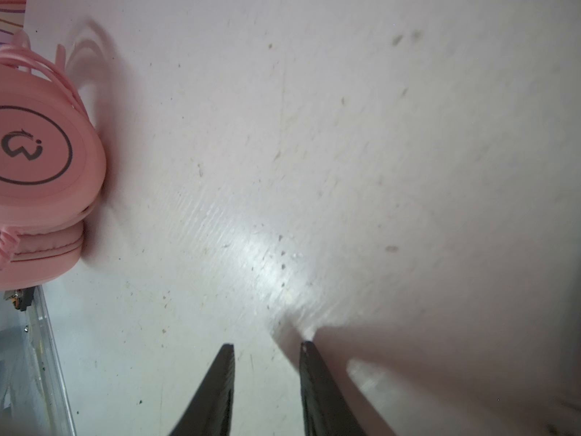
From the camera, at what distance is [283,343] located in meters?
0.10

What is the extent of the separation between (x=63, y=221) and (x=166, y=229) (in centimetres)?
9.1

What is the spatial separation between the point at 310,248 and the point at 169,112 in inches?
4.82

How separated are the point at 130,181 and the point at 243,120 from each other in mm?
118

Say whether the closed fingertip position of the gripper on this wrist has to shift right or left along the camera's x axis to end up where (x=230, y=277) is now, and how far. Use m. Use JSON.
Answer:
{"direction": "left", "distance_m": 0.021}

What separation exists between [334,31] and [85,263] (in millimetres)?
278

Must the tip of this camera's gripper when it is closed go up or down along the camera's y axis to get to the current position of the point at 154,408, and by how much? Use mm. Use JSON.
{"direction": "down", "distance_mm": 71}

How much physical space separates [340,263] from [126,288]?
172 mm

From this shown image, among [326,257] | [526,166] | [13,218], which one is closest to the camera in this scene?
[526,166]

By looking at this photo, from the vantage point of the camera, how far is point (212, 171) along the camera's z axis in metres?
0.13

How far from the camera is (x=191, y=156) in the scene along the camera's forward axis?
13.6 centimetres

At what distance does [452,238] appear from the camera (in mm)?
75

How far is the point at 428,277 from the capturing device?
0.08 meters

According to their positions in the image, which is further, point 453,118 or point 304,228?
point 304,228

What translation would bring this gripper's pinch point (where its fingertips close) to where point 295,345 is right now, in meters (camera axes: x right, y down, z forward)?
(0.012, 0.000, 0.008)

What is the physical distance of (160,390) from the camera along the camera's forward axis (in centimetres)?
15.4

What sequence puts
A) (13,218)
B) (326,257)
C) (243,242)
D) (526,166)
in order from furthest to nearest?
(13,218), (243,242), (326,257), (526,166)

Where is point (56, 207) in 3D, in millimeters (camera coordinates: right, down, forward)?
(-162, -7, 154)

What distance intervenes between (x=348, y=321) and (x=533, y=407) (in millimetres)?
47

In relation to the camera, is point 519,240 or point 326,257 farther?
point 326,257

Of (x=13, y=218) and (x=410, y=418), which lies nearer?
(x=410, y=418)

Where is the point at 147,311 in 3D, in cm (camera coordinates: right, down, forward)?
(-10.0, 6.1, 16.2)

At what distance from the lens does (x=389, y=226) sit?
8.4cm

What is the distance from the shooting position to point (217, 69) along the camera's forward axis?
0.409 feet

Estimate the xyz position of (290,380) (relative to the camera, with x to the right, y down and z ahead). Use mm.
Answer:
(-1, 64, 103)

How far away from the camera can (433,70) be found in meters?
0.08

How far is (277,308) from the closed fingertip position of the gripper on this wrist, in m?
0.02
